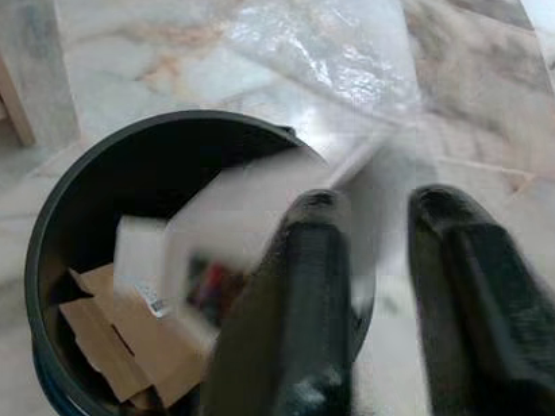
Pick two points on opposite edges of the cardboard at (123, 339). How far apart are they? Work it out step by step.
Actual span ≈ 14.1 cm
Opposite edges: (78, 299), (186, 394)
Span in the image = √((186 - 78)² + (394 - 299)²) = 144 px
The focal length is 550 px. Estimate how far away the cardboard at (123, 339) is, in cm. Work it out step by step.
Distance from the camera = focal length × actual span / span in the image = 550 × 14.1 / 144 = 53.9 cm
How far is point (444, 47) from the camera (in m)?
1.012
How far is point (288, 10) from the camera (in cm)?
92.5
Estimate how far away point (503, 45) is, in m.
1.070
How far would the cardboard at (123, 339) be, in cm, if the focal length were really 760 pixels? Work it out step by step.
Distance from the camera = focal length × actual span / span in the image = 760 × 14.1 / 144 = 74.4 cm
